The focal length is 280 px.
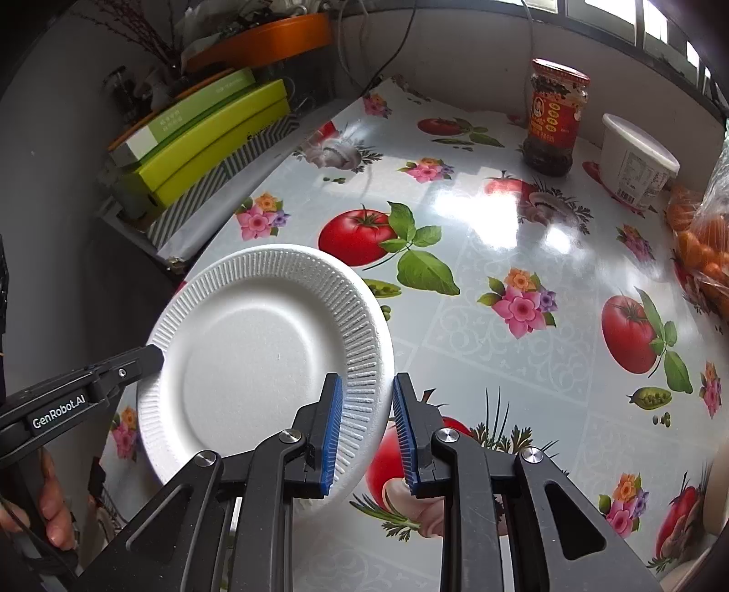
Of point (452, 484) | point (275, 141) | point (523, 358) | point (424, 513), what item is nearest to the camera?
point (452, 484)

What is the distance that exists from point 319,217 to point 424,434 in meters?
0.222

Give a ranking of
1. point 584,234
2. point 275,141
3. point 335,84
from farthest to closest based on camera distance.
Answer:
point 335,84, point 275,141, point 584,234

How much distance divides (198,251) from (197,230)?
2.6 cm

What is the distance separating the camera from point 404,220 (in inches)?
9.12

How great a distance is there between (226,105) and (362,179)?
0.257 metres

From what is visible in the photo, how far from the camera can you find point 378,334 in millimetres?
130

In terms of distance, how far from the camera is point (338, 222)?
0.803 feet

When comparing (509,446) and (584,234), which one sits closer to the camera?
(509,446)

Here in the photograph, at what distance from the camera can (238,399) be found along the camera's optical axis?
5.43 inches

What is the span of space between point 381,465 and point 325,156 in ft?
1.024

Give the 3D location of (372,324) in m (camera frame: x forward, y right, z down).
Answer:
(0.133, 0.004, 0.007)

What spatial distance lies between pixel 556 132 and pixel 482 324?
233 mm

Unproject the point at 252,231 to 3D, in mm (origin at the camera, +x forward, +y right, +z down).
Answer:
(250, -109, -76)

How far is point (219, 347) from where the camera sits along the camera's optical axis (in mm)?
158

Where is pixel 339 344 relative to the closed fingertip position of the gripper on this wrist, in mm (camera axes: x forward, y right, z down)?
(10, -13, -19)

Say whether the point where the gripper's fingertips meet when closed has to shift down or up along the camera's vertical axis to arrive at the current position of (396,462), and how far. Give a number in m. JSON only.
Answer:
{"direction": "down", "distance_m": 0.050}

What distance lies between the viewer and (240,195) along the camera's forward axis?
1.076 ft

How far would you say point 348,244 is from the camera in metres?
0.228

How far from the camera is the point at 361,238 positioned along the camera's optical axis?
0.228m

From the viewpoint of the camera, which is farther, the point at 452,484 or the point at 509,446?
the point at 509,446

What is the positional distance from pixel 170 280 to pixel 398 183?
96.7cm

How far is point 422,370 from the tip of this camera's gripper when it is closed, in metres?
0.049

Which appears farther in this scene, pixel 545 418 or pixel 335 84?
pixel 335 84

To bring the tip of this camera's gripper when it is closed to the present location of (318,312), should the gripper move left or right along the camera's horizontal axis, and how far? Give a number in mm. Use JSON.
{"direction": "left", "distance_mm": 26}

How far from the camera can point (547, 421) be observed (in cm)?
13.1

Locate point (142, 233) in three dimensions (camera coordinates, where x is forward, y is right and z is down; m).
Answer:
(0.272, -0.290, -0.099)
